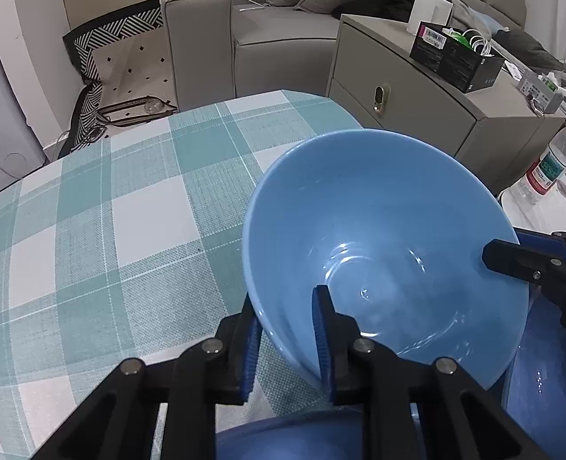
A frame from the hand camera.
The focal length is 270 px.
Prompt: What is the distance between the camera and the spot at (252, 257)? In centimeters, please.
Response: 11.5 centimeters

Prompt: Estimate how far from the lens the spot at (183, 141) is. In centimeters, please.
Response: 27.3 centimeters

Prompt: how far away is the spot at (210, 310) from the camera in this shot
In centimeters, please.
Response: 18.7 centimeters

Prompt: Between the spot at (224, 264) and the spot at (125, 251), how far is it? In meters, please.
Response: 0.089 meters

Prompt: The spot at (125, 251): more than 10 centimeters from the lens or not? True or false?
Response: True

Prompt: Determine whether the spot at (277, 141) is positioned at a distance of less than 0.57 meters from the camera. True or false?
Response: True

